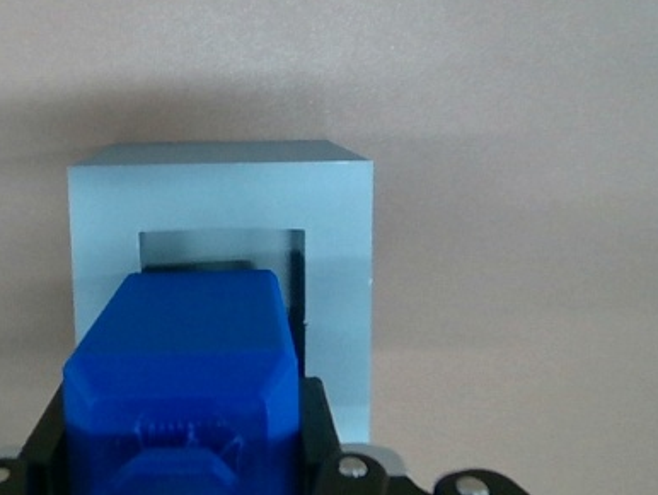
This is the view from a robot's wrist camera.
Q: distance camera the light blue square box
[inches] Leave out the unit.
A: 7.7
